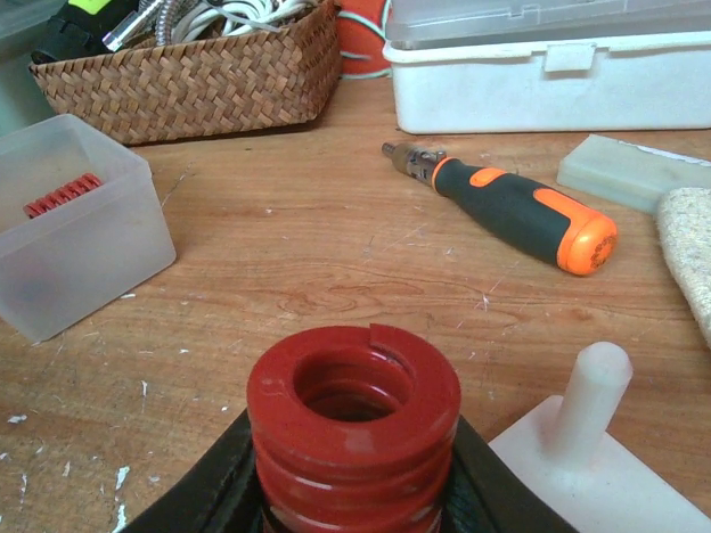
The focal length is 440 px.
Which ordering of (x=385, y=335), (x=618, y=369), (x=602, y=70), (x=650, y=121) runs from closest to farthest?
1. (x=385, y=335)
2. (x=618, y=369)
3. (x=602, y=70)
4. (x=650, y=121)

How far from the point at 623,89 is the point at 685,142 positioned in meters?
0.062

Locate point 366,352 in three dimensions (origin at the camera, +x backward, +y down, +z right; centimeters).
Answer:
(-6.8, 1.3, 0.2)

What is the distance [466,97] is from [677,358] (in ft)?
0.775

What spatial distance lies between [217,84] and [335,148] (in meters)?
0.117

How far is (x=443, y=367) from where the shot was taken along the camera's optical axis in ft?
0.209

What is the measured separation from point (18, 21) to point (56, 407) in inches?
14.96

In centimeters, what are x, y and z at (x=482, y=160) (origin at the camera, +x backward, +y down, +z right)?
(-34.2, -8.2, 9.8)

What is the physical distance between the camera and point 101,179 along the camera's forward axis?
0.334 m

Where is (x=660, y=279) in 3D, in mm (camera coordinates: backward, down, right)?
(-234, 7, 161)

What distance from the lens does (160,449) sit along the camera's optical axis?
194mm

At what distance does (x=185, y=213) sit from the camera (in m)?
0.335

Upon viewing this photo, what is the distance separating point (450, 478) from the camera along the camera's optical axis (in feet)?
0.220

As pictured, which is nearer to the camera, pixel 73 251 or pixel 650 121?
pixel 73 251

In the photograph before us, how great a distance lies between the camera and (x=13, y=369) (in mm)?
238

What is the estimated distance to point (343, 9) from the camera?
19.63 inches

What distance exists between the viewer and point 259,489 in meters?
0.071

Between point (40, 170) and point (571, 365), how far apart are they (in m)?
0.372

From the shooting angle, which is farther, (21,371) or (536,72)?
(536,72)

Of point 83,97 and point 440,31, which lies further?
point 83,97

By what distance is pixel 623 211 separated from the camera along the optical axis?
10.99 inches

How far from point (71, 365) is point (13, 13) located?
1.187 feet

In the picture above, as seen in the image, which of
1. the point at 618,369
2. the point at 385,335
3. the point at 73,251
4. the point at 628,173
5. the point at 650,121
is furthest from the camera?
the point at 650,121
